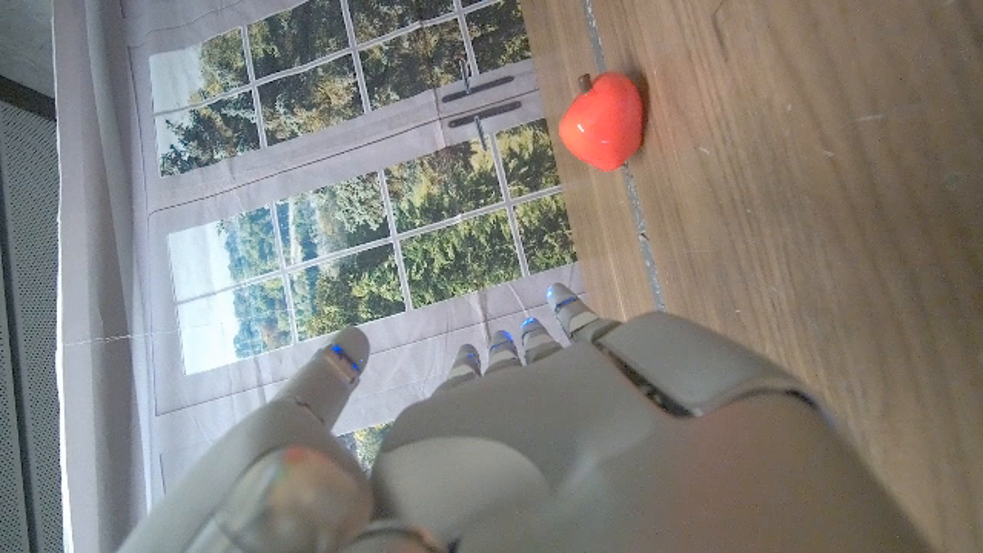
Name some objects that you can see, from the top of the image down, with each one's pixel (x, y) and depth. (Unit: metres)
- red toy apple: [602, 126], 0.239 m
- window print curtain: [248, 183], 0.606 m

